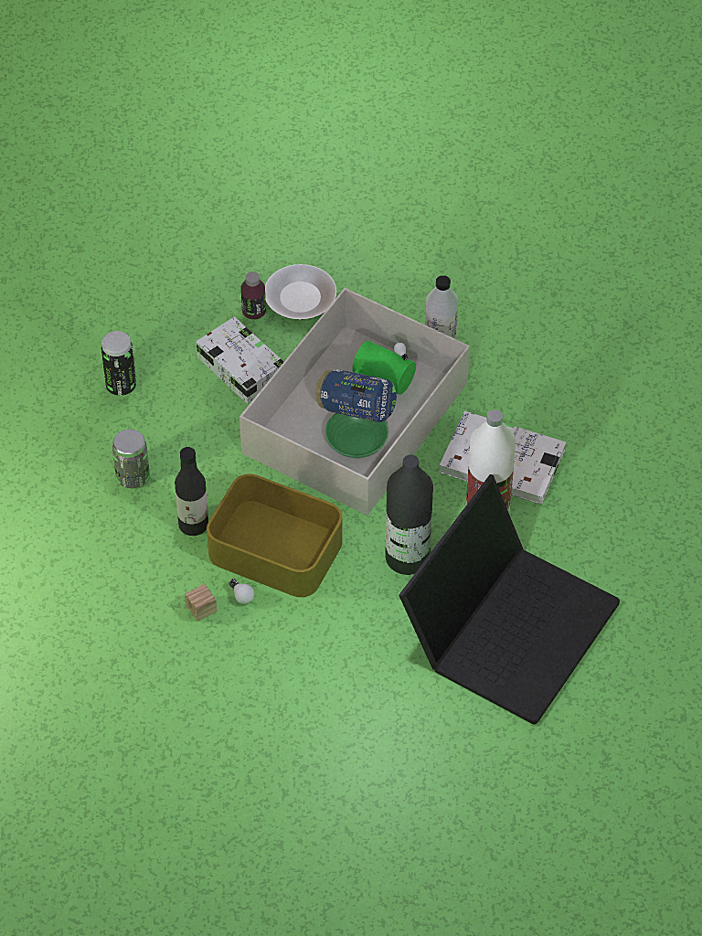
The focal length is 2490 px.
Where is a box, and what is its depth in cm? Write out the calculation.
Location: (238, 358)
Endpoints: (218, 377), (255, 336)
Span in pixels = √((255 - 218)² + (377 - 336)²) = 55 px
Physical span ≈ 11.5 cm
Depth = focal length × physical span / span in pixels = 2490 × 11.5 / 55 = 520.6 cm
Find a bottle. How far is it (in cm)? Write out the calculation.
Location: (492, 456)
Endpoints: (469, 458), (513, 462)
Span in pixels = √((513 - 469)² + (462 - 458)²) = 44 px
Physical span ≈ 8.4 cm
Depth = focal length × physical span / span in pixels = 2490 × 8.4 / 44 = 475.4 cm
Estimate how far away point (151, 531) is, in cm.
494.0
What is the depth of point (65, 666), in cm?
474.8
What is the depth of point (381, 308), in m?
5.141
